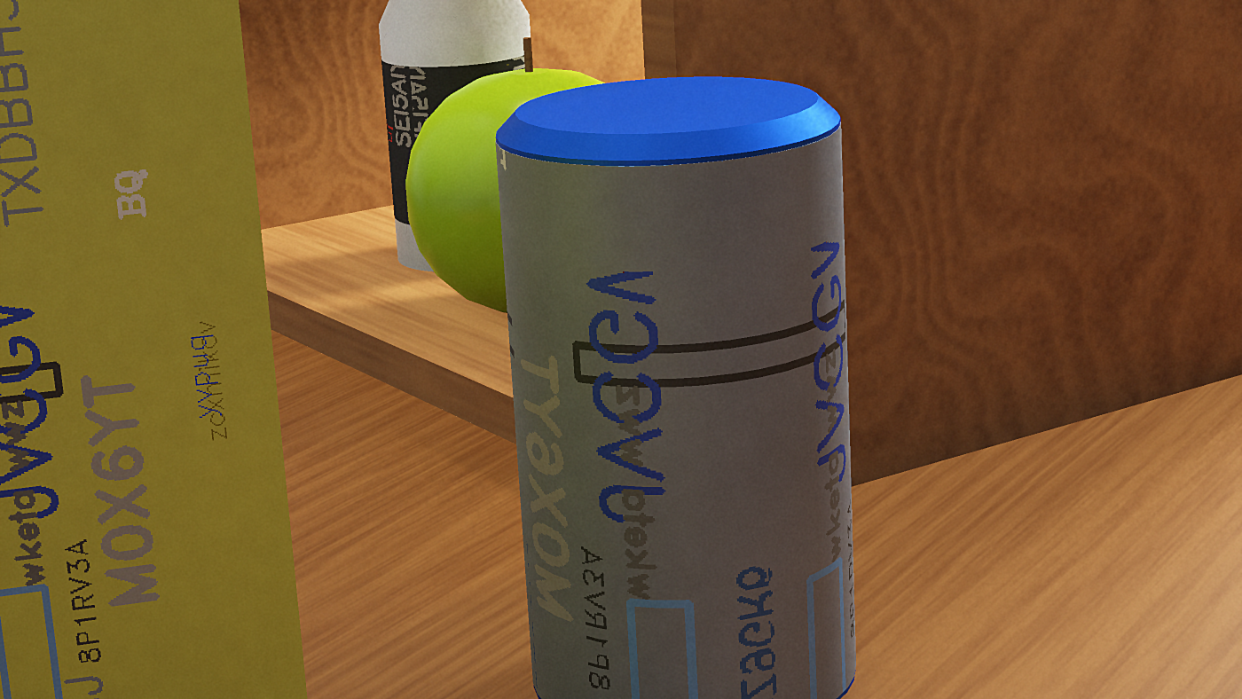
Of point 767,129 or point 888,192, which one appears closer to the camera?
point 767,129

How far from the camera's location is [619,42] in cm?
92.2

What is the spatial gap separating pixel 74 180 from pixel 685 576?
0.140 meters

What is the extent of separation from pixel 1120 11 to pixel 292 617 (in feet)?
1.036

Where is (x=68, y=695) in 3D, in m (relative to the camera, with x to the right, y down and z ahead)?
(-0.092, 0.057, 0.393)

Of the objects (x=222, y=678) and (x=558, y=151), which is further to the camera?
(x=558, y=151)

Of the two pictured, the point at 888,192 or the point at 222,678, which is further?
the point at 888,192

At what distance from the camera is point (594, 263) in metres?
0.431

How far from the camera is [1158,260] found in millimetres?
643

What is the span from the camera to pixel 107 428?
0.383 m

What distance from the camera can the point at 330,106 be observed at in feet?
2.821

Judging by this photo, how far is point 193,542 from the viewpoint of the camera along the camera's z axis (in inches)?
15.39

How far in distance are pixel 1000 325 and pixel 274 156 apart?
0.331 metres

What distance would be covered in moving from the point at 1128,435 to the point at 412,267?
10.39 inches

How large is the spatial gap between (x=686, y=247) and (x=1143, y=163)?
0.244m

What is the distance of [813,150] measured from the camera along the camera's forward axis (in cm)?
43.5

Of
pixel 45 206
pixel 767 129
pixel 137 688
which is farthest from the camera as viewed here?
pixel 767 129

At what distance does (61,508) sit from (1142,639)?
23.4 cm

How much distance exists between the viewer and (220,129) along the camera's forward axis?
0.374m

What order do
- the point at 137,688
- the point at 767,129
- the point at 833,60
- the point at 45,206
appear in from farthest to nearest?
the point at 833,60 → the point at 767,129 → the point at 137,688 → the point at 45,206

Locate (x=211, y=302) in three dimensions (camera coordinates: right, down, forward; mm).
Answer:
(-66, -7, 381)

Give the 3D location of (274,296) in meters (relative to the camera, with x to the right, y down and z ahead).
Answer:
(-0.112, -0.017, 0.766)

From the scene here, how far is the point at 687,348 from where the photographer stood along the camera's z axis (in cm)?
43.2
